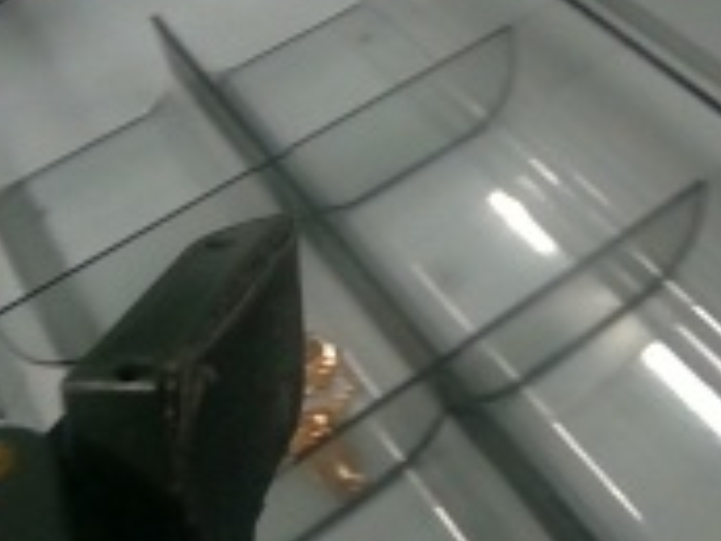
What's the range from the camera to the point at x=253, y=77, in centimetres? Digits only.
=> 23.5
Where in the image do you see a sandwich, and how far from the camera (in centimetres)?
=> Not in this picture
Where in the image do you see any box, and how far from the camera (in centimetres)?
=> x=31, y=52, 20.7 cm
